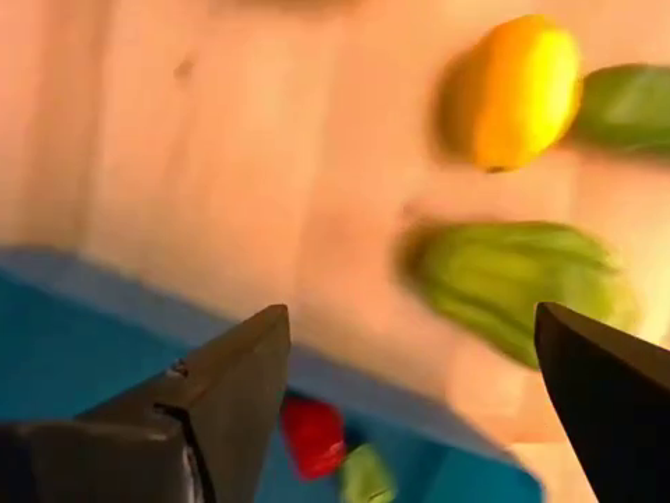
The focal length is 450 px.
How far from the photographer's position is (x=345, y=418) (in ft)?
0.790

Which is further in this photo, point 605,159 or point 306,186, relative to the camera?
point 605,159

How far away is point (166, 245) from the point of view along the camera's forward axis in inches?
8.53

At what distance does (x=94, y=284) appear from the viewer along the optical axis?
194 millimetres

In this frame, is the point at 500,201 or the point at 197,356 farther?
the point at 500,201

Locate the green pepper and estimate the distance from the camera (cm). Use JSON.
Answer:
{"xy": [519, 287], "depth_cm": 19.4}

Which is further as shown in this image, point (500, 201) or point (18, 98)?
point (500, 201)

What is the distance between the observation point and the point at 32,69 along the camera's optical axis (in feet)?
0.647

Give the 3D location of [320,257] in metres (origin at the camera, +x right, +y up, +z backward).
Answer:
(-0.007, -0.003, -0.228)

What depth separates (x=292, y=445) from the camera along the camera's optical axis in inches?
8.26

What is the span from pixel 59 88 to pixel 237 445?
188 mm

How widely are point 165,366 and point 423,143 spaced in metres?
0.167

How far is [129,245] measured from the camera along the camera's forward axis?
21.4 centimetres

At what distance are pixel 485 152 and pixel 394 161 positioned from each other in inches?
1.83

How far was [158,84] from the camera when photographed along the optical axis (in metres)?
0.205

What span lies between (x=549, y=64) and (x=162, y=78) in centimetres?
16.6

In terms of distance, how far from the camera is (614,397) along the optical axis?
0.073m

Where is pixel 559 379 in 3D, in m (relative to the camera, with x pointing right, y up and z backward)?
(0.045, -0.026, -0.089)
